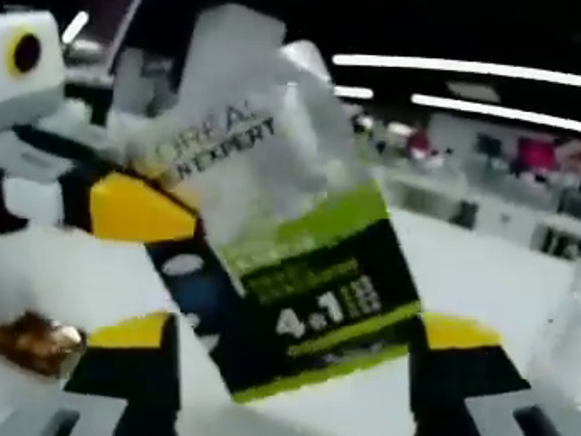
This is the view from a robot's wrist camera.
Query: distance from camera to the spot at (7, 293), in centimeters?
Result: Roughly 20.8 centimeters.
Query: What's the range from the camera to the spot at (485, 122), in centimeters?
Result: About 429.7 centimeters.
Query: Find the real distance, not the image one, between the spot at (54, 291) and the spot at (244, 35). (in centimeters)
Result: Approximately 461.8 centimeters.
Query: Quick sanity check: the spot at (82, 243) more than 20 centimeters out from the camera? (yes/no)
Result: Yes.
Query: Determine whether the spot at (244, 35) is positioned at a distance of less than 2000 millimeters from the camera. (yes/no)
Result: No.
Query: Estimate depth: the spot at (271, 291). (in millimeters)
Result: It's about 152 millimeters away.
